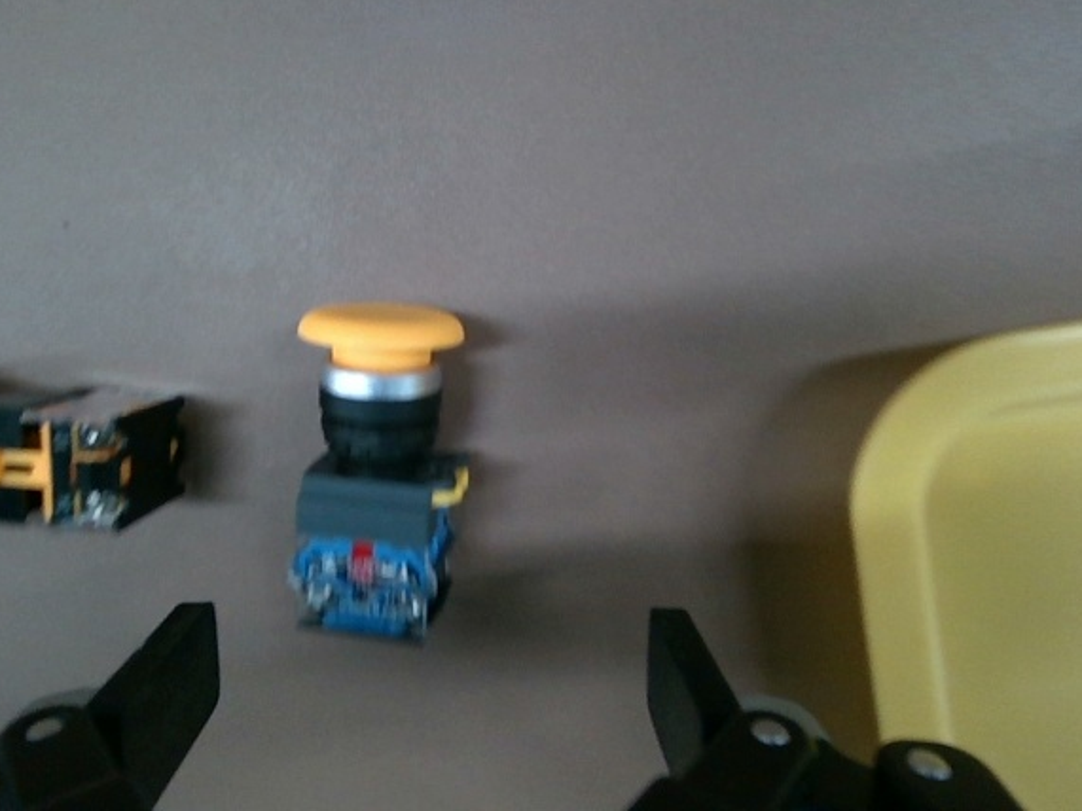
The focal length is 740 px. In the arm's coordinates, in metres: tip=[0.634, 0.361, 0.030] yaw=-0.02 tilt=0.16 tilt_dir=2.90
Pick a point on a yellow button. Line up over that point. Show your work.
Yellow button: at (378, 470)
Where the gripper would land: (469, 567)
Error right in the picture ≈ -0.017 m
Error up in the picture ≈ 0.033 m
Picture right, in the arm's axes = (cos(yaw), sin(yaw)) = (cos(-0.02), sin(-0.02)) = (1.000, -0.020)
Picture up, in the arm's axes = (-sin(yaw), cos(yaw)) = (0.020, 1.000)
Move = error right × picture right + error up × picture up = -0.017 × (1.000, -0.020) + 0.033 × (0.020, 1.000) = (-0.016, 0.033) m
New position = tip + move = (0.634, 0.361) + (-0.016, 0.033) = (0.618, 0.394) m
Length of the move = √((-0.016)² + 0.033²) = 0.037 m
Lined up before the move (within 0.02 m)? 0.037 ≥ 0.02, so no
